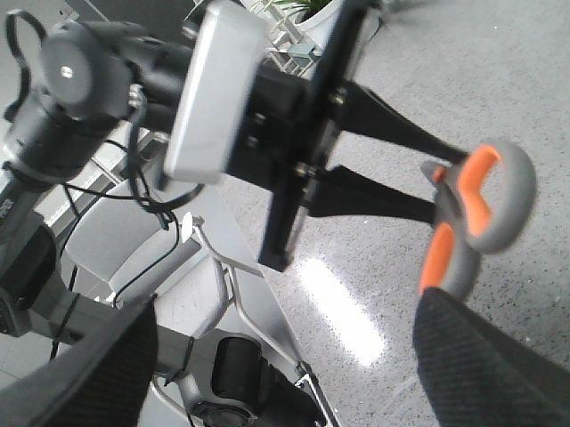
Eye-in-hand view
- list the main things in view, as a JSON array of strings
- ["black and white robot arm with gripper", "object with looped handles", "speckled surface", "cables", "dark gripper fingers at bottom edge"]
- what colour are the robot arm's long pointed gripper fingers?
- black
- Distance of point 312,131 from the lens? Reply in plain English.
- Estimated at 23 cm.
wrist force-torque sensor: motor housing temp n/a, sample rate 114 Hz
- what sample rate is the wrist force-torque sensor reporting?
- It's reporting a sample rate of 114 Hz.
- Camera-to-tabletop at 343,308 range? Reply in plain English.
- About 51 cm from the camera.
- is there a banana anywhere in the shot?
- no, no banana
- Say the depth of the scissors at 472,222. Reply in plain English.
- It's about 16 cm away.
